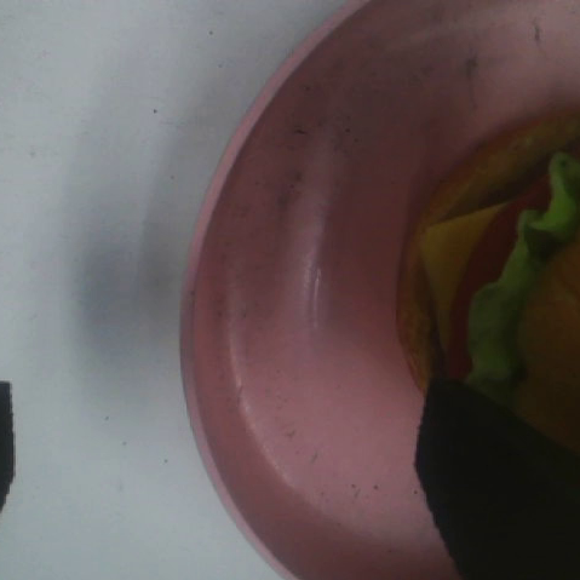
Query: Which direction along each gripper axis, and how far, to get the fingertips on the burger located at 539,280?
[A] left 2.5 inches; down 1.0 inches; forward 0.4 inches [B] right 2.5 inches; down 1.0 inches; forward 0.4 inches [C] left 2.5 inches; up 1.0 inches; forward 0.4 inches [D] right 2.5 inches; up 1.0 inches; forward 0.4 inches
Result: [D] right 2.5 inches; up 1.0 inches; forward 0.4 inches
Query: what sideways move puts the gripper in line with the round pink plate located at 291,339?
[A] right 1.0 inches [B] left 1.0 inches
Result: [A] right 1.0 inches
